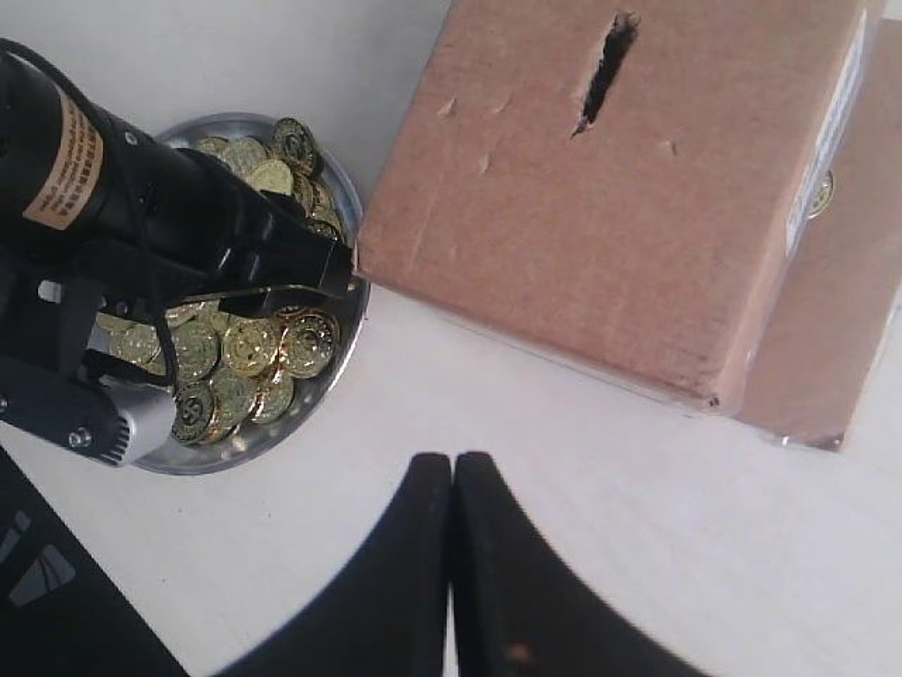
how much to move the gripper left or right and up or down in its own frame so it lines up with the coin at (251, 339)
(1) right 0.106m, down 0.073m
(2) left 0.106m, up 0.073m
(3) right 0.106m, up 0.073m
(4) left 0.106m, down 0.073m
(4) left 0.106m, down 0.073m
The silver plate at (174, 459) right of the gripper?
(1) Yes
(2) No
(2) No
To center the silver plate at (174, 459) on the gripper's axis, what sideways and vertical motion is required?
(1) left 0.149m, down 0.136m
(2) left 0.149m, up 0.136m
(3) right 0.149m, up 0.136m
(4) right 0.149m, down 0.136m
(1) left 0.149m, down 0.136m
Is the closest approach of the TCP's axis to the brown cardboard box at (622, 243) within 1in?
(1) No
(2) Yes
(1) No
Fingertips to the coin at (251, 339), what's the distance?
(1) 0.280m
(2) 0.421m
(1) 0.280m
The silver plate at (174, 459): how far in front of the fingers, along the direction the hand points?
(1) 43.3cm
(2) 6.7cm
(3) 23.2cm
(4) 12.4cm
(3) 23.2cm
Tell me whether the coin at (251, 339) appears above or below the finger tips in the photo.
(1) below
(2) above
(2) above
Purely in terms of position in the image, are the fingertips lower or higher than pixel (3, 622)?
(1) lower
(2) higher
(2) higher
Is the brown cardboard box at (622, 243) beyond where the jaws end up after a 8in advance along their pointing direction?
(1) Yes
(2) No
(2) No
